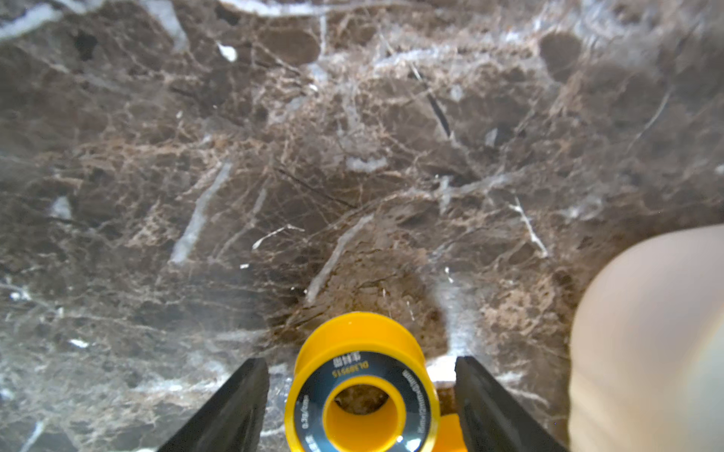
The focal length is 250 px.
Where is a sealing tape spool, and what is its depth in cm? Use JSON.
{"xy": [360, 349], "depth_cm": 8.5}
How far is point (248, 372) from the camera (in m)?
0.08
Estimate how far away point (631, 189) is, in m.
0.10
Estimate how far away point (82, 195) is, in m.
0.10
